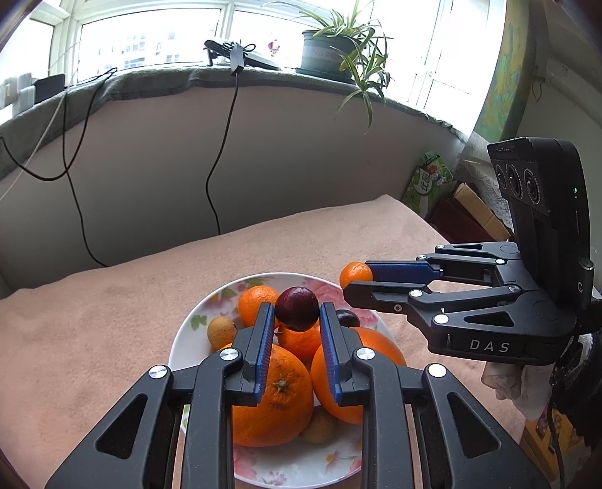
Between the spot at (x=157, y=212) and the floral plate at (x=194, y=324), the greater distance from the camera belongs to the spot at (x=157, y=212).
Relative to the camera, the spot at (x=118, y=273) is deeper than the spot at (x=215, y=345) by 5 cm.
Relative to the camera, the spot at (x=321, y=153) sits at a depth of 46 cm.
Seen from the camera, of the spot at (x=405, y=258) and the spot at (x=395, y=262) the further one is the spot at (x=405, y=258).
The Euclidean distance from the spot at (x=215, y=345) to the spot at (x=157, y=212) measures 28 cm.
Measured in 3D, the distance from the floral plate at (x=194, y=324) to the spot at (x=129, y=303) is 9 cm.
